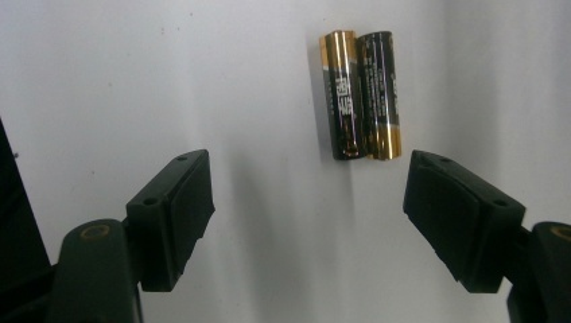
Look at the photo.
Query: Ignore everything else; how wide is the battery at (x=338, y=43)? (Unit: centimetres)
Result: A grasp on the battery at (x=338, y=43) requires a jaw opening of about 1.3 cm.
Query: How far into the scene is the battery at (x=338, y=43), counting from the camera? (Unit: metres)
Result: From the viewpoint of this photo, the battery at (x=338, y=43) is 0.109 m away.
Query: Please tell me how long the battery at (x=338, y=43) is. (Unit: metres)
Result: At its longest, the battery at (x=338, y=43) measures roughly 0.048 m.
